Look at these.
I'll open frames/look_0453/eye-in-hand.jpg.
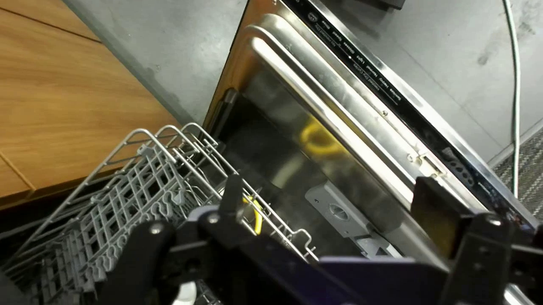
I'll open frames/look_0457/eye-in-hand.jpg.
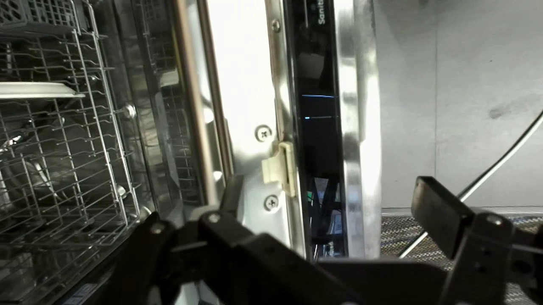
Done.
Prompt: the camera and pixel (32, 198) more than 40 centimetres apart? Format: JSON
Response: {"answer": true}

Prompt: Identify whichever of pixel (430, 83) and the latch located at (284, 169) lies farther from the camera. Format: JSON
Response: {"answer": "pixel (430, 83)"}

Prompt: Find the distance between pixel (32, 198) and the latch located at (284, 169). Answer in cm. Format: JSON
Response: {"answer_cm": 86.3}

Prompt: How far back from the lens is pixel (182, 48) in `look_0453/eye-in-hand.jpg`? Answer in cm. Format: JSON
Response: {"answer_cm": 110.3}

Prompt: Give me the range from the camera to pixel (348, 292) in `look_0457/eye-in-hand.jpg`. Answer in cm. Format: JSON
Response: {"answer_cm": 7.2}

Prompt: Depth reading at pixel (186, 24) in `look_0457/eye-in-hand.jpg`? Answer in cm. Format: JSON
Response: {"answer_cm": 17.2}

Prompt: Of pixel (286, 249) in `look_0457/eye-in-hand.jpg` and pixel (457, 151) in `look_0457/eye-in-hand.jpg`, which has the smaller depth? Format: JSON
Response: {"answer": "pixel (286, 249) in `look_0457/eye-in-hand.jpg`"}

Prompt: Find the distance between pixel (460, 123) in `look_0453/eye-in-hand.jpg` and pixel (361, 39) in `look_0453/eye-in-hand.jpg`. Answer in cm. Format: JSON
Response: {"answer_cm": 43.0}

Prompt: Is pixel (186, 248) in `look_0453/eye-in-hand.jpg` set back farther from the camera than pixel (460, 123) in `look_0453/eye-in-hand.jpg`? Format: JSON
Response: {"answer": false}

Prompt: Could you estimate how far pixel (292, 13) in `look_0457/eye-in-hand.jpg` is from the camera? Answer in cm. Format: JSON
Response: {"answer_cm": 16.3}

